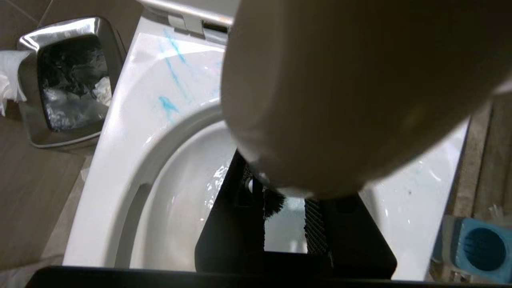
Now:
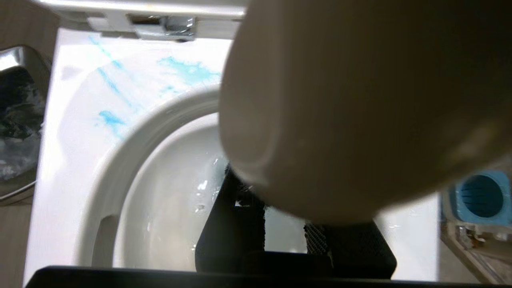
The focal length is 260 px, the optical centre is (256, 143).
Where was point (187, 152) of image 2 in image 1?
[220, 143]
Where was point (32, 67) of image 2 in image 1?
[103, 36]
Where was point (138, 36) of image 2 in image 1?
[205, 37]
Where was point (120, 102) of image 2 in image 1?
[178, 91]
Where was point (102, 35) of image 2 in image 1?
[175, 30]
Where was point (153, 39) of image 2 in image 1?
[216, 43]
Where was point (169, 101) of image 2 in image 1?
[218, 100]
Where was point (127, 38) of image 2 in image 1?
[195, 37]
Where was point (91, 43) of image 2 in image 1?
[164, 35]
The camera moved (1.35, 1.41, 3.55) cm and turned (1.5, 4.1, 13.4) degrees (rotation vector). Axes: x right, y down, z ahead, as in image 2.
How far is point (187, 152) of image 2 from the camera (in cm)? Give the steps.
In image 1: (220, 143)
Lens distortion: small
Corrected for the turn = (220, 143) rotated by (-1.5, -4.1, -13.4) degrees = (203, 160)
Shift in x = 203 - 187 = 16 px
Pixels from centre = 203 - 256 = -53 px
Depth = (focal length * move right - pixels from centre * move ahead) / shift = (260 * 1.35 - (-53) * 3.55) / 16 = (351 - (-188.15)) / 16 = 539.15 / 16 = 33.7 cm
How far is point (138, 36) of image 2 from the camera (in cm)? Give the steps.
In image 1: (205, 37)
Lens distortion: small
Corrected for the turn = (205, 37) rotated by (-1.5, -4.1, -13.4) degrees = (163, 60)
Shift in x = 163 - 138 = 25 px
Pixels from centre = 163 - 256 = -93 px
Depth = (focal length * move right - pixels from centre * move ahead) / shift = (260 * 1.35 - (-93) * 3.55) / 25 = (351 - (-330.15)) / 25 = 681.15 / 25 = 27.2 cm
